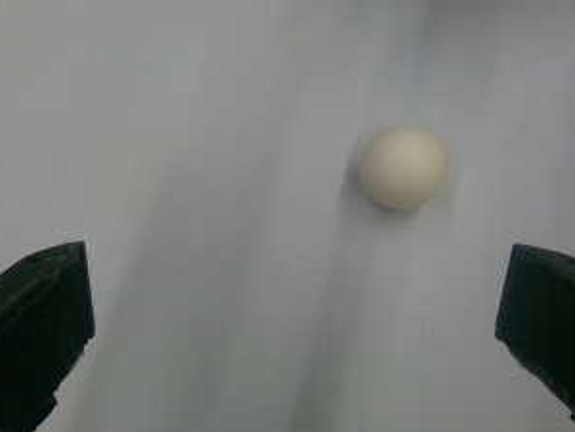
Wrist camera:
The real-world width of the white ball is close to 3.9 cm.
